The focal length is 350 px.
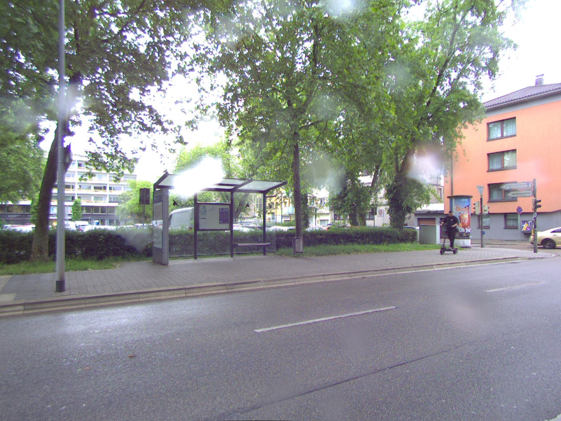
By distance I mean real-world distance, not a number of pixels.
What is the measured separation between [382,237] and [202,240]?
11.3 m

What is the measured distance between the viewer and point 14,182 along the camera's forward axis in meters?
49.4

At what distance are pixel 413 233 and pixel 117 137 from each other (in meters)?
18.6

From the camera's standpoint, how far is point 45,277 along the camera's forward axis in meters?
7.90

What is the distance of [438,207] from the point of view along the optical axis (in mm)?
37629

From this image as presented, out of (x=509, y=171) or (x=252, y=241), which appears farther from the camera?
(x=509, y=171)

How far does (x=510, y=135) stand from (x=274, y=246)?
27128mm

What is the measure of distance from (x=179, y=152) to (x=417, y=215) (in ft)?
99.2

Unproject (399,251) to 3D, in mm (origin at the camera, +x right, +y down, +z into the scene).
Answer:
(5202, 1713, 15521)

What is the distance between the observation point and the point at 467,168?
35034mm

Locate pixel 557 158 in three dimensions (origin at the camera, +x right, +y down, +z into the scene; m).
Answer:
(22.49, -4.06, 29.47)

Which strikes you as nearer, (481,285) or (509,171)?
(481,285)

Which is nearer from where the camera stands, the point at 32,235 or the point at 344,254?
the point at 32,235

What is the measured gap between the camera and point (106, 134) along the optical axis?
13.9 metres

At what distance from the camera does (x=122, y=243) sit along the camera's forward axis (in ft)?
42.3

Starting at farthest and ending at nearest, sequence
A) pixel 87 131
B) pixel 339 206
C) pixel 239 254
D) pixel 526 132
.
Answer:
pixel 526 132
pixel 339 206
pixel 87 131
pixel 239 254

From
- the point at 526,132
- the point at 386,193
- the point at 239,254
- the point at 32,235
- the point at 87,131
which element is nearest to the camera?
the point at 32,235

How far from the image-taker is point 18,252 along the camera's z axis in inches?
435

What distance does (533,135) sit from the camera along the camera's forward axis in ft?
101

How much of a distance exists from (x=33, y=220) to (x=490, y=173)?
35815 millimetres

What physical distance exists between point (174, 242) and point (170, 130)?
4.36 m

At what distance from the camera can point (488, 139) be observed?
33.5 m

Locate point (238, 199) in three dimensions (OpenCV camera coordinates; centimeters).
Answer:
(-563, -139, 4625)
